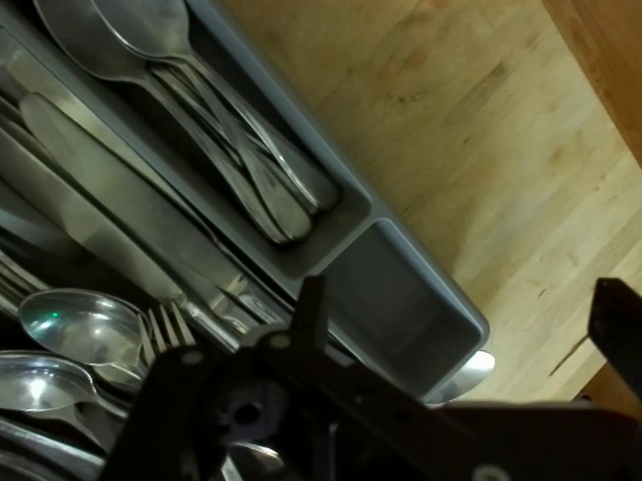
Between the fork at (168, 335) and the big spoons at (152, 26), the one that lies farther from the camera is the fork.
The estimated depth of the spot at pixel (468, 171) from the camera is 324mm.
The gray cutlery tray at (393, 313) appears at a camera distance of 329mm.
